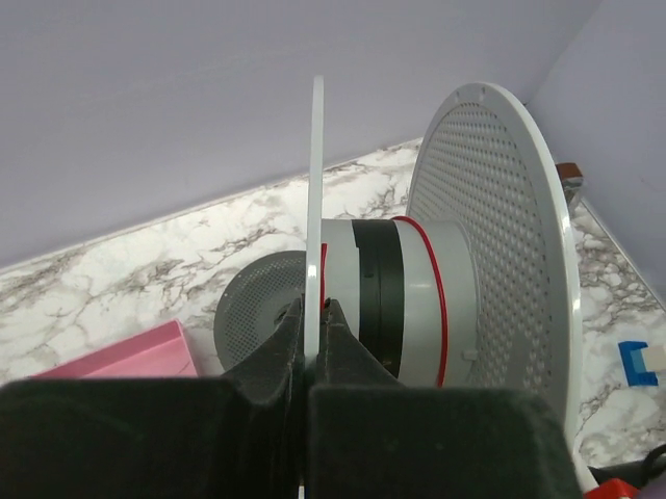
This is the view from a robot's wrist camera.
The pale grey spool at 416,301: less than 0.23m from camera?
yep

How far back is the point at 128,217 relative to the point at 470,151, as seen by the camera?
approximately 0.429m

I'd like the distance from the camera to the point at 472,193.
approximately 0.157m

